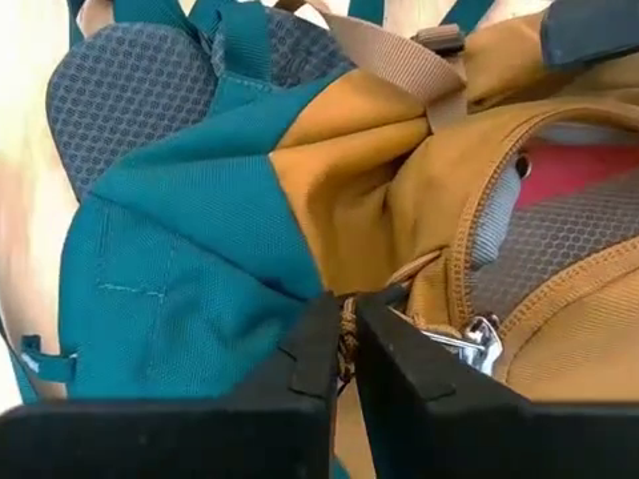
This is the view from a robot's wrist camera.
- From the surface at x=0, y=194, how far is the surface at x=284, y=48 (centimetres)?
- 16.7 cm
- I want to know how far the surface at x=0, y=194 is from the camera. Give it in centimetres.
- 22.0 cm
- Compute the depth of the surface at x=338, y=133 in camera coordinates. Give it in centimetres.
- 16.1 cm
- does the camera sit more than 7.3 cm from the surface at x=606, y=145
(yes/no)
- yes
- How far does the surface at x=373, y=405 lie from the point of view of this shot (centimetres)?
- 8.2 cm
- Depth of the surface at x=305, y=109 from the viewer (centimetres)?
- 15.9 cm
